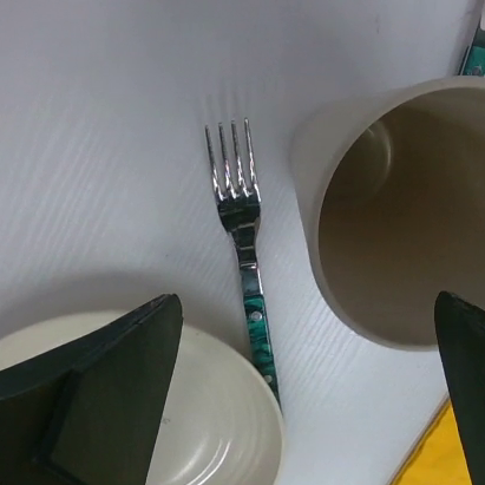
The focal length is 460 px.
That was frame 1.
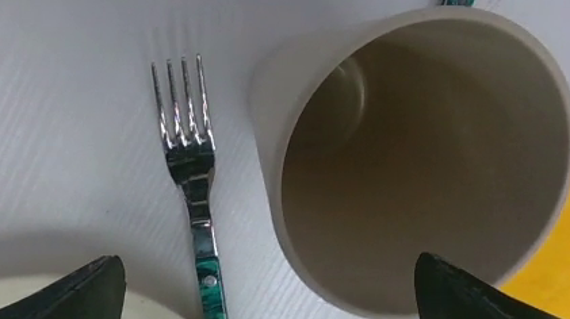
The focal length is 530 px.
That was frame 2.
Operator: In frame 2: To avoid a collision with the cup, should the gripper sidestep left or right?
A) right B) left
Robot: B
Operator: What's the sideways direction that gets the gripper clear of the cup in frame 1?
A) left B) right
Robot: A
